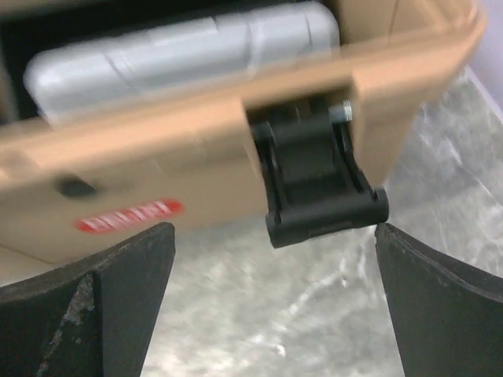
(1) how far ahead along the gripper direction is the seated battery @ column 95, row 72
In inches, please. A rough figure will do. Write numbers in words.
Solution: four inches
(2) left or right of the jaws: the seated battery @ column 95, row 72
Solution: left
